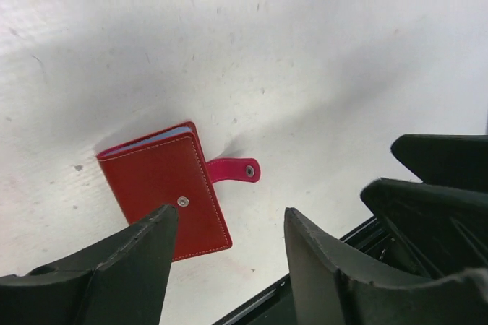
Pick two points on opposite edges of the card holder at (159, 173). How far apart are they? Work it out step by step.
Actual size ≈ 11.2 cm
Edges: (124, 214), (259, 165)
Size in pixels = √((259 - 124)² + (214 - 165)²) = 144 px
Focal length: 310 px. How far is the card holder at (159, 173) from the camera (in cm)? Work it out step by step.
Depth = focal length · actual size / size in pixels = 310 · 11.2 / 144 = 24.1 cm
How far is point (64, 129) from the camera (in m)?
0.22
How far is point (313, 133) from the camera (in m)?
0.33
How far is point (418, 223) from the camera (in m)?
0.13
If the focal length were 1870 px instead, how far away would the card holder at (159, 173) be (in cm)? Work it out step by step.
Depth = focal length · actual size / size in pixels = 1870 · 11.2 / 144 = 145.4 cm
